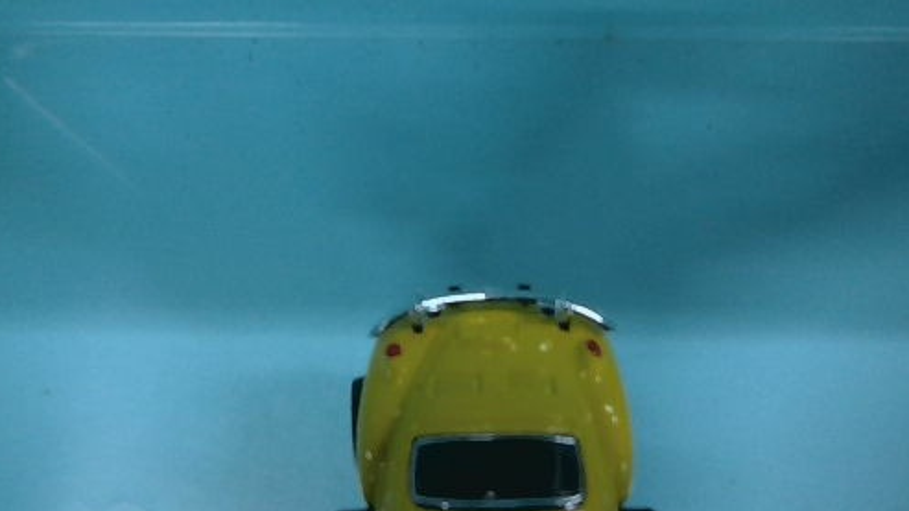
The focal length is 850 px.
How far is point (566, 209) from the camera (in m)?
0.196
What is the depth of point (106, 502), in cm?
20.8
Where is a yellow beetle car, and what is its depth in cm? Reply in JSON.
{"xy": [489, 403], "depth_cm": 14.2}
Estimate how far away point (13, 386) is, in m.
0.203
